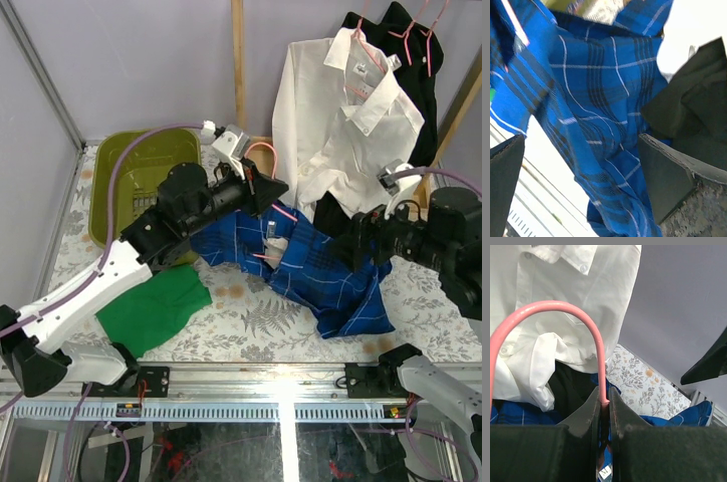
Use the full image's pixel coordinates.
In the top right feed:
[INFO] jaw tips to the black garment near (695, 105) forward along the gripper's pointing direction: 16.2 cm
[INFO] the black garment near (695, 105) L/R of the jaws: right
